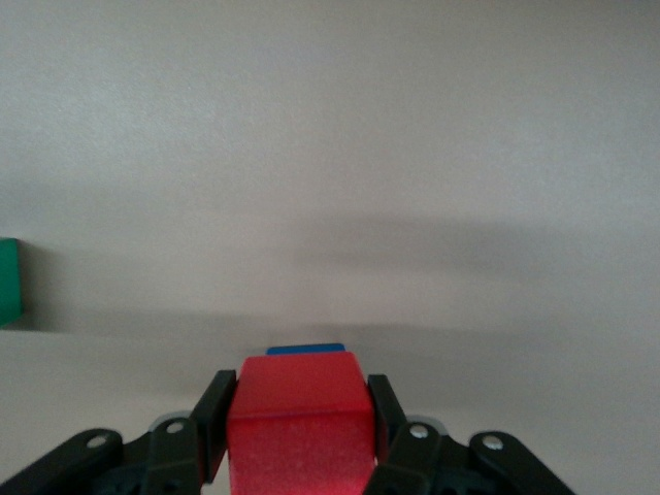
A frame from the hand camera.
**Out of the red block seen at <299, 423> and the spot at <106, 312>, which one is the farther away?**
The spot at <106, 312> is farther.

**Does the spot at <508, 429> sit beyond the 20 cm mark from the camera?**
yes

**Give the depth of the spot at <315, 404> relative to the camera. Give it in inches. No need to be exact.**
5 in or so.

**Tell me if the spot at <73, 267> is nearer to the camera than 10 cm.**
no

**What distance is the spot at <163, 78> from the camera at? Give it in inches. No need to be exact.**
Roughly 9 in from the viewpoint.

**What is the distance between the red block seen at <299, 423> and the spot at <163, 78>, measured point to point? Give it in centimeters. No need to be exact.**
Straight line: 20 cm.

